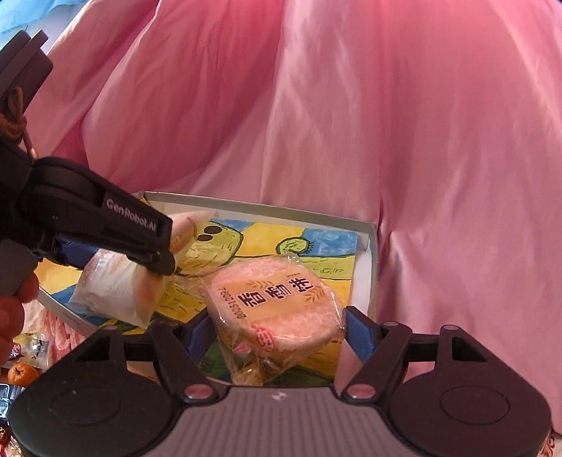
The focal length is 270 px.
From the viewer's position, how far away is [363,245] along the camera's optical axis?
0.306 meters

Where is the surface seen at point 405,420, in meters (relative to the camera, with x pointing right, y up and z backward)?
(0.025, -0.038, -0.042)

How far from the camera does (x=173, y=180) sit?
0.467 metres

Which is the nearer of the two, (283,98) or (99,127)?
(283,98)

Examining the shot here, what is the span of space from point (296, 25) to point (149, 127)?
0.905 feet

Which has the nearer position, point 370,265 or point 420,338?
point 420,338

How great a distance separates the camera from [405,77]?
304 mm

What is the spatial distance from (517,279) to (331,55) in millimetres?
339

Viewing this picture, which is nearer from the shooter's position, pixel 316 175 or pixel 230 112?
pixel 316 175

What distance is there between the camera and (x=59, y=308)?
15.2cm

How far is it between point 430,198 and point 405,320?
0.664 feet

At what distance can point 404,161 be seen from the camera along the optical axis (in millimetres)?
320

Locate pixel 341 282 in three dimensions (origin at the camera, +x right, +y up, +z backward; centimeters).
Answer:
(5.6, -5.0, -25.0)

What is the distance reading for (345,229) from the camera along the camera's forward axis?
324 millimetres

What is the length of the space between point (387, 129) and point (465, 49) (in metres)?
0.197

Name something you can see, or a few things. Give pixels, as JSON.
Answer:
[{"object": "clear-wrapped pink rice cake", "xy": [278, 306]}, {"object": "small orange", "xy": [22, 373]}]

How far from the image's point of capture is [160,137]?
421mm

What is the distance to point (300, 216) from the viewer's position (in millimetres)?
339
